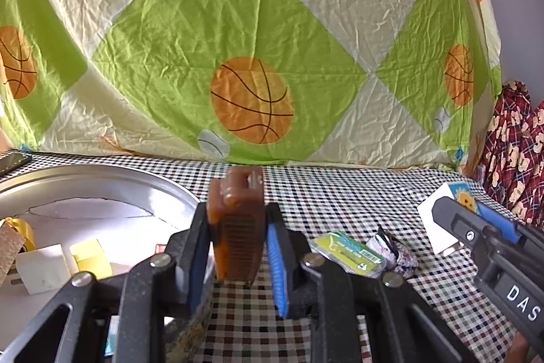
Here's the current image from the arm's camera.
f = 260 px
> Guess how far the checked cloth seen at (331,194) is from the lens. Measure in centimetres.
That's 42.0 cm.
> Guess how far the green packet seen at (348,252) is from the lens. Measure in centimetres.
That's 23.4 cm.
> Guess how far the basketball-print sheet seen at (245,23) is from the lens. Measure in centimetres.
That's 42.2 cm.
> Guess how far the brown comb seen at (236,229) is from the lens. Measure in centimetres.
That's 10.6 cm.
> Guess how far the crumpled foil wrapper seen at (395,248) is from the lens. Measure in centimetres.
That's 22.5 cm.
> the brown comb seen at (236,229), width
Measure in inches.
0.9 in, roughly.
